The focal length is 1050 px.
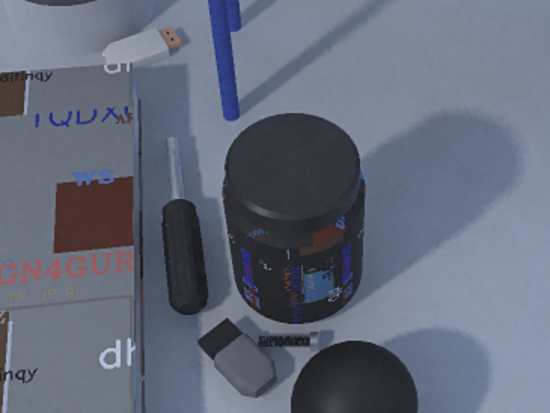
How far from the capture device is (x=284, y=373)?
1.682ft

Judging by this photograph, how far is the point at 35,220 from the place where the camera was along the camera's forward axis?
1.748 ft

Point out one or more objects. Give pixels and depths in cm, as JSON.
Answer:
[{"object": "jar", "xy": [294, 216], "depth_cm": 45.1}, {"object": "plug", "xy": [142, 47], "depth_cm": 63.0}, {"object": "ball", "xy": [354, 406], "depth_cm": 44.2}]

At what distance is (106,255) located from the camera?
0.519 metres

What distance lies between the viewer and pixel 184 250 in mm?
534

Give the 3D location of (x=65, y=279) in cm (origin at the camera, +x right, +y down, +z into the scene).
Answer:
(-9.7, 3.4, 51.2)

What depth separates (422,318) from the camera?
0.525 m

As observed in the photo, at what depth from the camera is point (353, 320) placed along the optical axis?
0.527 m

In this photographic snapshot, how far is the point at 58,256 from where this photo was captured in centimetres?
52.0

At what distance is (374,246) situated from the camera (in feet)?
1.809
